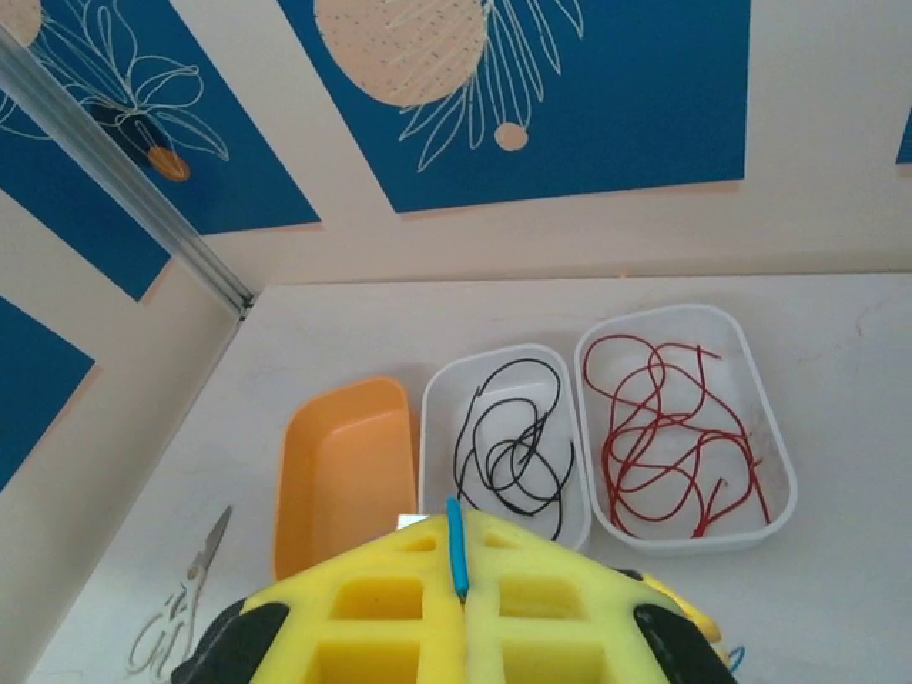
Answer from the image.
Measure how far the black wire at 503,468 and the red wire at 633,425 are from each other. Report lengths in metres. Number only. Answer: 0.144
